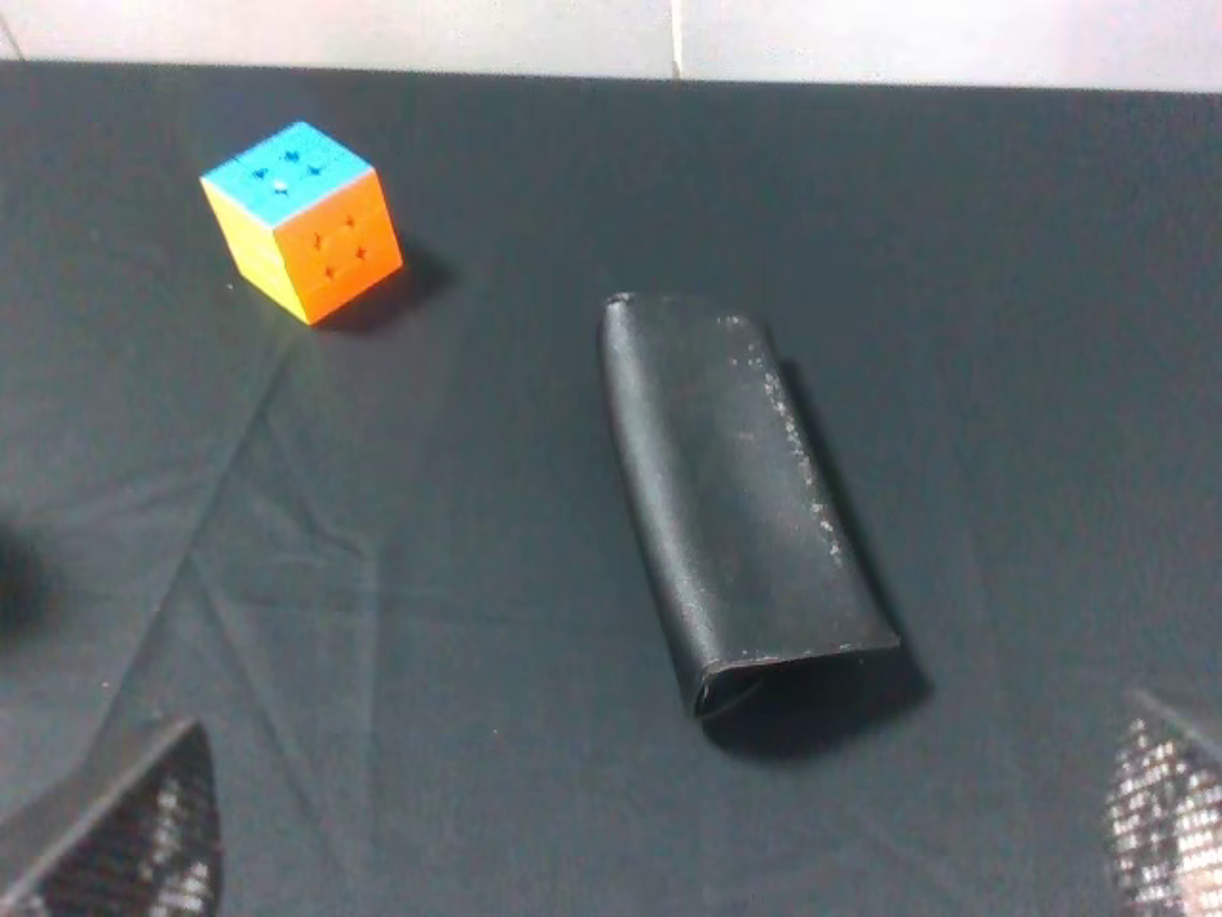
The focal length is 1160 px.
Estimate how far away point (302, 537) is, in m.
0.46
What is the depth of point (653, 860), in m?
0.36
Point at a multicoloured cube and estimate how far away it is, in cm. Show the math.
Pixel: (298, 205)
Opposite edges: (262, 141), (351, 299)
Size in the image = √((351 - 262)² + (299 - 141)²) = 181 px
Real size ≈ 8.0 cm
Distance from the camera = focal length · real size / size in the image = 1160 · 8.0 / 181 = 51.3 cm
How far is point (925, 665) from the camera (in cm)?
39.3
